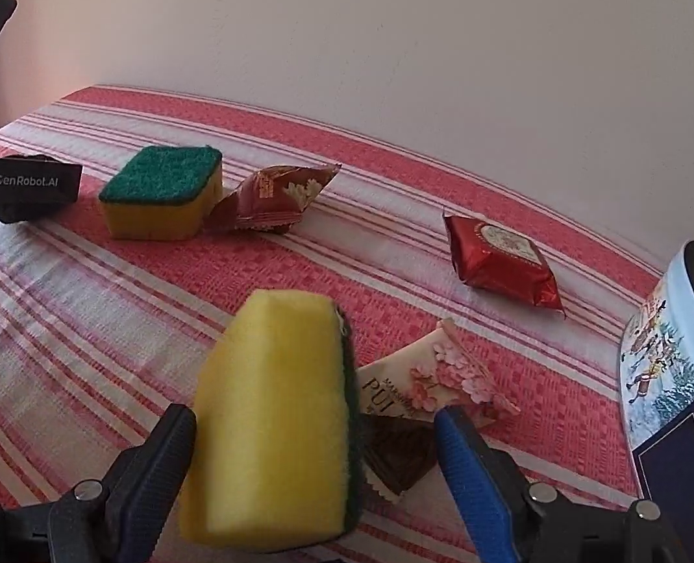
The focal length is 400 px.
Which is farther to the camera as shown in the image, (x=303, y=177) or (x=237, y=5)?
(x=237, y=5)

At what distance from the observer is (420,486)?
144 mm

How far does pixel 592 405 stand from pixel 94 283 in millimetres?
289

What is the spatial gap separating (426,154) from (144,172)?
0.907ft

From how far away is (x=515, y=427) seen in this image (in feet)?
0.57

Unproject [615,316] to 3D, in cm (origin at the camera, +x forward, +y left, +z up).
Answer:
(25.1, -20.5, -2.5)

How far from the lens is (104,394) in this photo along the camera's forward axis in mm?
145

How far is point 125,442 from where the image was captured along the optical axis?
0.433 ft

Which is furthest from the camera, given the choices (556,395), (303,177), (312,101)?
(312,101)

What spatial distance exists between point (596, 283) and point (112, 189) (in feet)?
1.16

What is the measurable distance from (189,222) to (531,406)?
0.703 ft

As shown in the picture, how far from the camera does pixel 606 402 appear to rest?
192mm

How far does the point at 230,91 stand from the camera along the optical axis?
425 millimetres

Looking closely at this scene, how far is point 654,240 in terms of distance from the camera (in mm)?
316

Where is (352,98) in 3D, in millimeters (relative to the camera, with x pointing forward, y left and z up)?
(385, -8, 191)

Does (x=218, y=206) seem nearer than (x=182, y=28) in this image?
Yes

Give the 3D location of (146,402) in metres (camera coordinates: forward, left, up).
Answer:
(0.148, 0.085, -0.052)

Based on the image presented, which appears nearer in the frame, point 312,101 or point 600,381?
point 600,381

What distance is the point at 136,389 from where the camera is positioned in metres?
0.15

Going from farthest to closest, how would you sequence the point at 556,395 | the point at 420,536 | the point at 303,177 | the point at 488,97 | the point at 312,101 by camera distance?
1. the point at 312,101
2. the point at 488,97
3. the point at 303,177
4. the point at 556,395
5. the point at 420,536

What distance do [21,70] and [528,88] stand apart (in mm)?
909

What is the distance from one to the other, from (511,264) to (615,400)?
10.9 cm

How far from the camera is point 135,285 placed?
0.19 meters
